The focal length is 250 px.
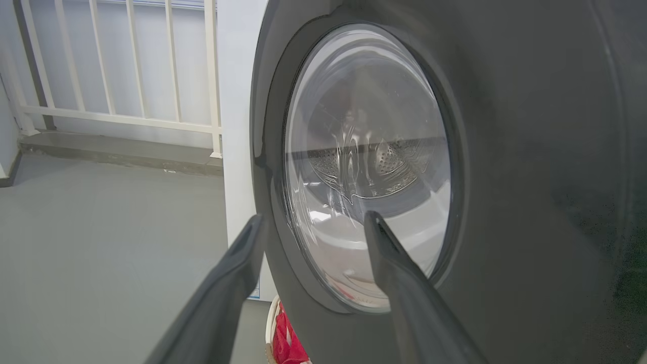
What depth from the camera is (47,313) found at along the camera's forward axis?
20.48 inches

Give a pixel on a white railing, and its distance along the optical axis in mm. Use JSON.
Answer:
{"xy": [126, 119], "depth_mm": 1207}

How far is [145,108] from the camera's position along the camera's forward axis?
1.188 metres

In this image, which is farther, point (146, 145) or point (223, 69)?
point (146, 145)

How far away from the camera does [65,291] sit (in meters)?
0.577

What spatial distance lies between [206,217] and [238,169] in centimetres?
54.9

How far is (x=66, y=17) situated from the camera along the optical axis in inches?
40.00

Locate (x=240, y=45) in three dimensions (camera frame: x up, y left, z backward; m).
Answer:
(0.200, 0.121, -0.378)

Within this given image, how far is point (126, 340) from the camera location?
1.640 ft

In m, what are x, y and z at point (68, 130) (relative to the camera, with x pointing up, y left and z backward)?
(0.250, 1.348, -1.295)

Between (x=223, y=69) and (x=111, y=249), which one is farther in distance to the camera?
(x=111, y=249)

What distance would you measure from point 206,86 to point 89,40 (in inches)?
21.22

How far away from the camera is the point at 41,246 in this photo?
0.688 metres

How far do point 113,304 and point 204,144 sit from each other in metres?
0.879

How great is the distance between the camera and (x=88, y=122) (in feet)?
4.170

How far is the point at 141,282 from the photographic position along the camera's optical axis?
63.3cm

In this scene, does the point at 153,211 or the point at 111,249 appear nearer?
the point at 111,249

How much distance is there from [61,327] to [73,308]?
0.164ft
